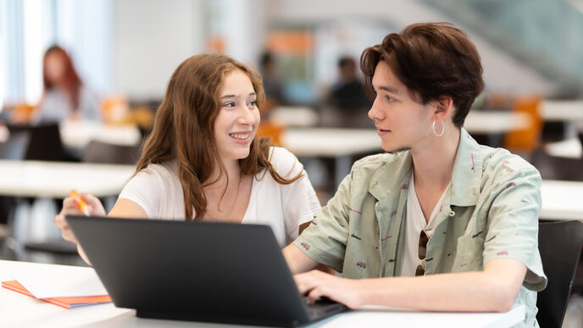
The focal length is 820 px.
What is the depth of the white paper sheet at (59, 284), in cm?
181.7
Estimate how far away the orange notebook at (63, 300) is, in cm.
167.4
